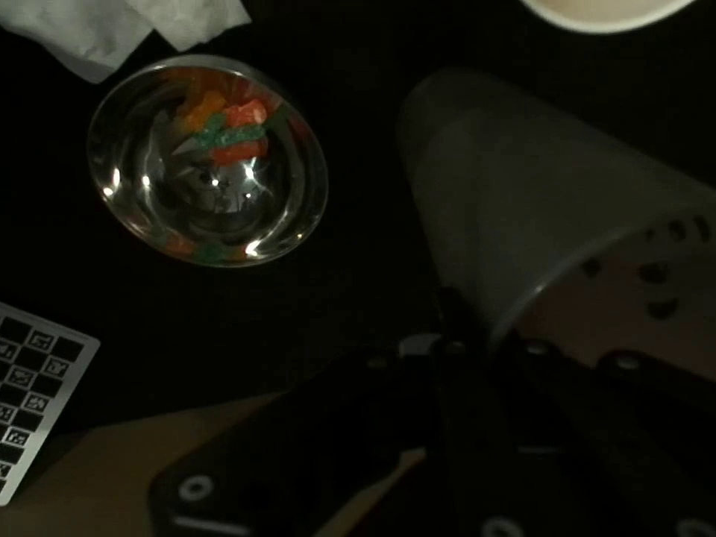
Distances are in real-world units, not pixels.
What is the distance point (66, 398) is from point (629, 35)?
496mm

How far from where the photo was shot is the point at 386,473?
0.400 ft

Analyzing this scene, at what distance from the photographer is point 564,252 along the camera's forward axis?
0.125 m

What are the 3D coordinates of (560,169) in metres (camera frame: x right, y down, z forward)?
(0.055, -0.027, 0.150)

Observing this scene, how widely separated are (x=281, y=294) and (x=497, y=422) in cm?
34.0

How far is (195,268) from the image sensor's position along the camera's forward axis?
1.328 ft

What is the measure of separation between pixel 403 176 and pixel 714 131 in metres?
0.194

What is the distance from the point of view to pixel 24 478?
52.4 centimetres

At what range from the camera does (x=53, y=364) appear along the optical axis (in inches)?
17.89

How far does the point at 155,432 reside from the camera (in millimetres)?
516

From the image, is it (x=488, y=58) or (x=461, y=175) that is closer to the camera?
(x=461, y=175)

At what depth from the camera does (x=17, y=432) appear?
0.478 m

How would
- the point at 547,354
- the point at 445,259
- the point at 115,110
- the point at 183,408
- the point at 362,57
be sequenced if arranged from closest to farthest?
the point at 547,354 → the point at 445,259 → the point at 115,110 → the point at 362,57 → the point at 183,408

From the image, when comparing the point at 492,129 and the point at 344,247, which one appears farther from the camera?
the point at 344,247

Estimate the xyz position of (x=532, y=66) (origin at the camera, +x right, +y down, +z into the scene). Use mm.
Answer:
(99, -115, 310)

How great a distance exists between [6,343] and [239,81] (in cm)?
32.3

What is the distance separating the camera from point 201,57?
0.258m

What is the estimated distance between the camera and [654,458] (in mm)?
84

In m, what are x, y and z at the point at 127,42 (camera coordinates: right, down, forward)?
(-0.123, -0.121, 0.295)

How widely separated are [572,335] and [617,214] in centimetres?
8.6

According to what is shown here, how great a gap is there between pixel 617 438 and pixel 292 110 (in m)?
0.217

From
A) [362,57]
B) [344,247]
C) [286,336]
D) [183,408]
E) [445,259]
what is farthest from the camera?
[183,408]

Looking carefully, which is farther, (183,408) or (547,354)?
(183,408)
